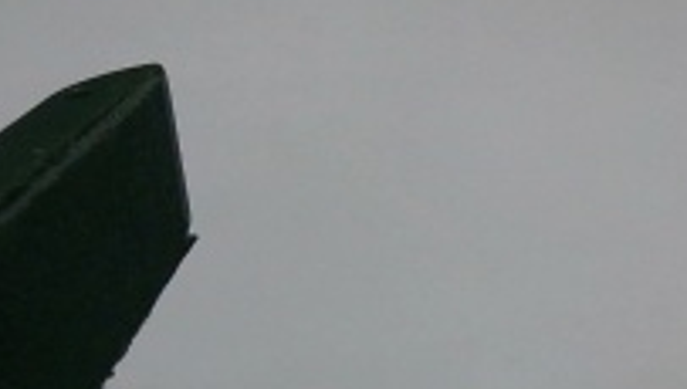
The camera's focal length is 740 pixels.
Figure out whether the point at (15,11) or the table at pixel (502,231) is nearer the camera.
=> the table at pixel (502,231)
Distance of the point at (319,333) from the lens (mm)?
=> 244 mm
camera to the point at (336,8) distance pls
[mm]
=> 410 mm
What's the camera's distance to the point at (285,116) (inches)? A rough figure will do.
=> 13 in
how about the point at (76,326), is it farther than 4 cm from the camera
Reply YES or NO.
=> YES
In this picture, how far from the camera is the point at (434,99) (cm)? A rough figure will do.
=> 35 cm
